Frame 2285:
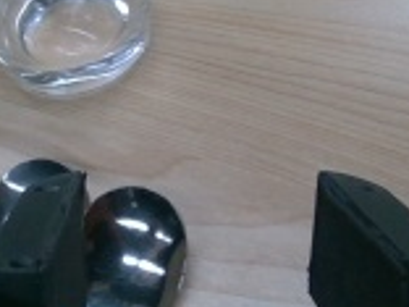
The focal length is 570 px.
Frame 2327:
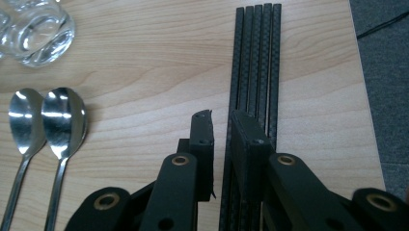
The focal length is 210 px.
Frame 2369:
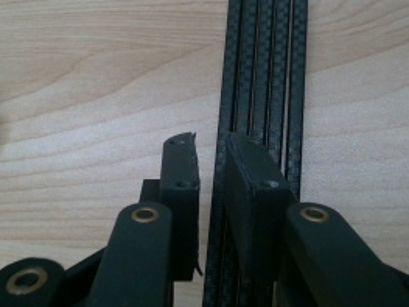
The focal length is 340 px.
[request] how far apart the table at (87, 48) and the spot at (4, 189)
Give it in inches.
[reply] 2.9 inches
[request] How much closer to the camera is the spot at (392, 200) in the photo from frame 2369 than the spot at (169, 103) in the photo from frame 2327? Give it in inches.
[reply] 1.5 inches
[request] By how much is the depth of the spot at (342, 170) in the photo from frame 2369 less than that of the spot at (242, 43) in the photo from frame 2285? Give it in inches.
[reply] 4.3 inches
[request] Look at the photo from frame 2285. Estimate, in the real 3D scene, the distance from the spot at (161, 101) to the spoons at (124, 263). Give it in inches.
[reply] 2.9 inches
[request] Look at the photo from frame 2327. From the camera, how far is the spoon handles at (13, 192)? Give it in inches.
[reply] 5.9 inches
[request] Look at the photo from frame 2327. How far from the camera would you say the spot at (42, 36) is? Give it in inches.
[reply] 7.8 inches
